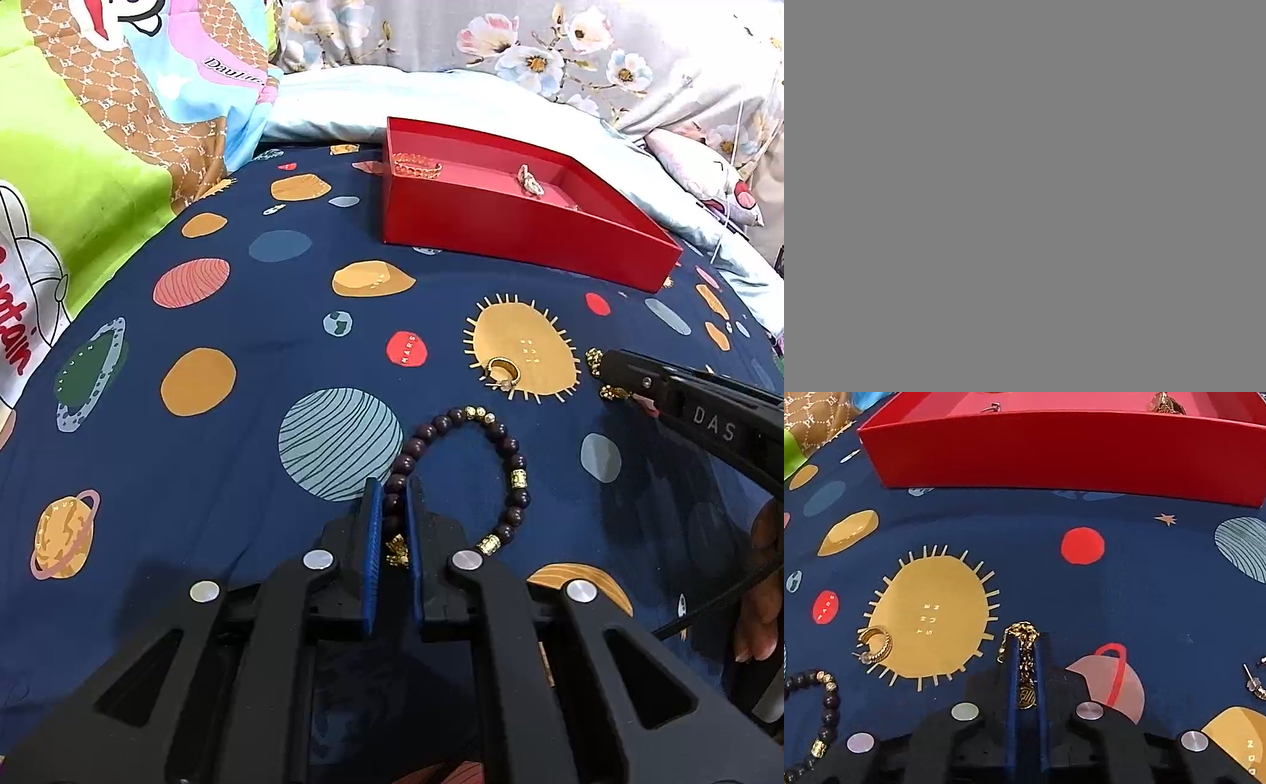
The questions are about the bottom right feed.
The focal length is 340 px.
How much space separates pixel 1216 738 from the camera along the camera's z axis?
0.321 feet

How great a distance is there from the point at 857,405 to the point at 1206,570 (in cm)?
43.3

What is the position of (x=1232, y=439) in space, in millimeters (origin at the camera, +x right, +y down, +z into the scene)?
(96, -67, 122)

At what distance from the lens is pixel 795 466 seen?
299 millimetres

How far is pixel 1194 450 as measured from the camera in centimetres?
13.5

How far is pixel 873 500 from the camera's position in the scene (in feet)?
0.695

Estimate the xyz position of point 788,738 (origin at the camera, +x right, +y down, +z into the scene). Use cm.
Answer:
(-11.3, 7.5, 12.1)

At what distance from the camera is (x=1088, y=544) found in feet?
0.510

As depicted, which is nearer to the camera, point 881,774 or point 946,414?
point 881,774

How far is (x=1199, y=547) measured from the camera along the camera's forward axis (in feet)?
0.469

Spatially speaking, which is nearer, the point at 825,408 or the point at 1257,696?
the point at 1257,696

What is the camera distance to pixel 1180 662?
117 mm

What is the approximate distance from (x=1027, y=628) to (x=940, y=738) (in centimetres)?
7.3

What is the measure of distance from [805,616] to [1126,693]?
6.65 inches

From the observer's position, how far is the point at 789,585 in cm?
17.9

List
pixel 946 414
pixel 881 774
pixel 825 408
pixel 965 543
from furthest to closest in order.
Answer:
1. pixel 825 408
2. pixel 946 414
3. pixel 965 543
4. pixel 881 774

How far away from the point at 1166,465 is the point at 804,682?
209 millimetres

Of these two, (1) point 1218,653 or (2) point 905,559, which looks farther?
(2) point 905,559

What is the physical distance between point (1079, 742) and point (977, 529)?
0.415 ft

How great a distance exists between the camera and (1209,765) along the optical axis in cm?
6.0

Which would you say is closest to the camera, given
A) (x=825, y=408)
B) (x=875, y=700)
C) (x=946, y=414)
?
(x=875, y=700)

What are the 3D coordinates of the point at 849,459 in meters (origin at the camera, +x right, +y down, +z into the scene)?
(-0.163, -0.116, 0.263)

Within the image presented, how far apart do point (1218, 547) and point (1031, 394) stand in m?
0.219
